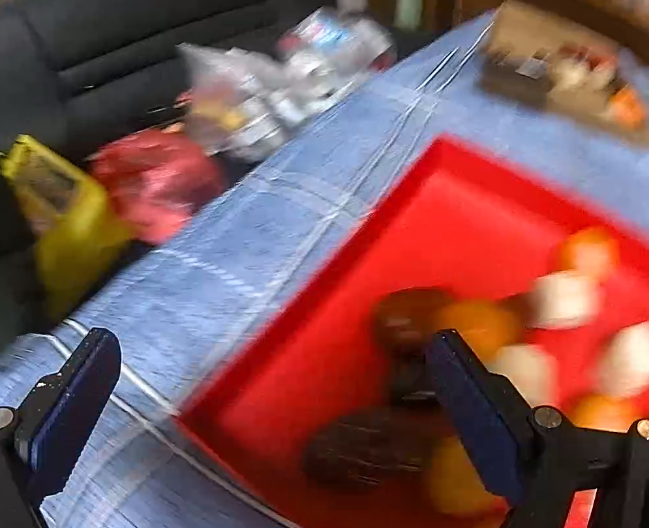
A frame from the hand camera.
**If I'm looking through this camera, how far away is the spot at pixel (263, 192)?**
247 millimetres

**Find the distance between the spot at pixel (494, 437) and the camera.**
77 millimetres

**In the actual world, the spot at pixel (338, 344) is how far from the spot at pixel (263, 192)?**
111 millimetres

**Order the spot at pixel (338, 344) and the spot at pixel (415, 498) by distance to the camera: which is closest?**
the spot at pixel (415, 498)

**i need the depth for the spot at pixel (152, 467)**
136 millimetres

**what depth is the spot at pixel (169, 31) at**
799 millimetres

